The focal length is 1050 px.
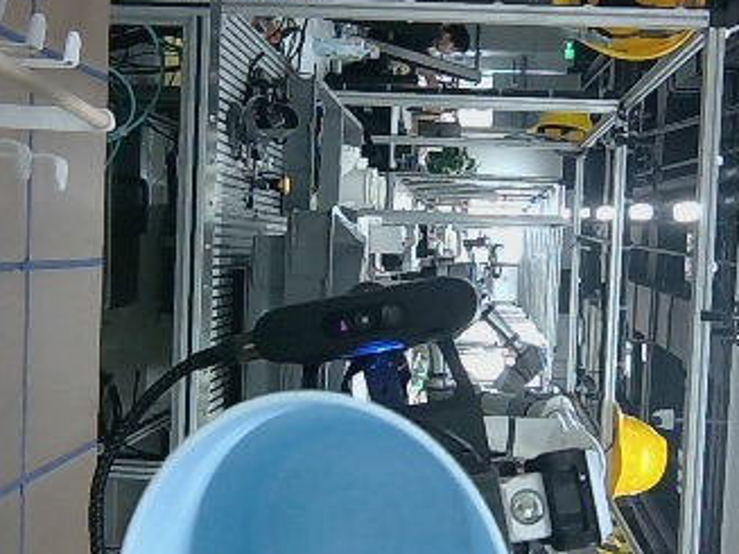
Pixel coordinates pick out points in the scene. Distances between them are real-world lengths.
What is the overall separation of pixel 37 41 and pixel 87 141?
0.55 m

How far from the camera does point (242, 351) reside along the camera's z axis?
0.43 m

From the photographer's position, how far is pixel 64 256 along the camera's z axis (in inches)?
49.33

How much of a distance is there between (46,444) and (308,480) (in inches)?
40.88

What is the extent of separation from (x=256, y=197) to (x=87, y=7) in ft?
3.43

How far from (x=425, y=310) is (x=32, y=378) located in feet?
2.88

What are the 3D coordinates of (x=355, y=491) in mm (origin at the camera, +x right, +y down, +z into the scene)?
(-3, 52, 253)

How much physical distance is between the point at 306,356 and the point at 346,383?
0.064 ft

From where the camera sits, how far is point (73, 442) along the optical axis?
51.40 inches

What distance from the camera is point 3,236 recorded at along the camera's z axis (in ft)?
3.58

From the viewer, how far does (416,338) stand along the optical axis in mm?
393

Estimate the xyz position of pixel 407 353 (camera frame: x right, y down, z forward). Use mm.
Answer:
(15, 29, 400)

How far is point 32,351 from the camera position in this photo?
117.5 centimetres

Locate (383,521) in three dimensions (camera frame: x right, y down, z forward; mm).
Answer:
(3, 60, 255)

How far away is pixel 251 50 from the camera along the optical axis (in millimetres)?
2288

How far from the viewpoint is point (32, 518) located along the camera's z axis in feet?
3.90

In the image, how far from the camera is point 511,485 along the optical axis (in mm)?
287
